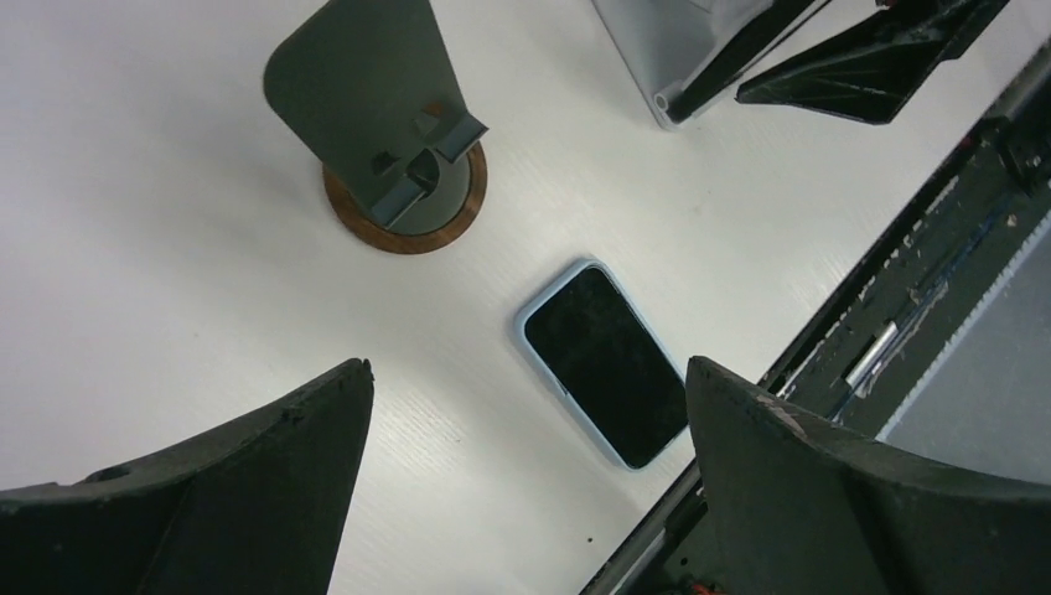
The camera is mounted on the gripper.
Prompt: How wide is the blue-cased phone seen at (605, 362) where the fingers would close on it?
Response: 7.7 cm

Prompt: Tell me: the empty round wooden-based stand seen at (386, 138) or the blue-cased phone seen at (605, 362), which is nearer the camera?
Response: the empty round wooden-based stand

